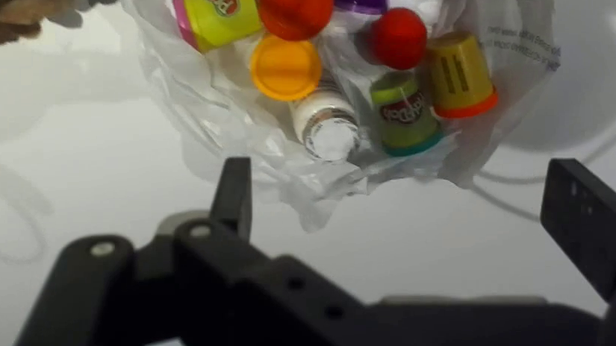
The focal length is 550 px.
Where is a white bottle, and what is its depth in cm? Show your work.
Pixel: (322, 114)
Edges: (308, 96), (348, 157)
Size in the image = sqrt((348 - 308)^2 + (157 - 96)^2) = 73 px
Real size ≈ 5.2 cm
Distance = focal length * real size / size in the image = 550 * 5.2 / 73 = 39.2 cm
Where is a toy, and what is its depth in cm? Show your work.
Pixel: (399, 30)
Edges: (379, 60), (421, 18)
Size in the image = sqrt((421 - 379)^2 + (60 - 18)^2) = 59 px
Real size ≈ 4.3 cm
Distance = focal length * real size / size in the image = 550 * 4.3 / 59 = 40.1 cm
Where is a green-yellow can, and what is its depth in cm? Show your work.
Pixel: (411, 134)
Edges: (390, 73), (417, 153)
Size in the image = sqrt((417 - 390)^2 + (153 - 73)^2) = 84 px
Real size ≈ 6.7 cm
Distance = focal length * real size / size in the image = 550 * 6.7 / 84 = 43.9 cm
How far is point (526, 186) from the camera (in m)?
0.51
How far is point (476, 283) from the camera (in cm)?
56.5
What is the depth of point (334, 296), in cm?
8.9
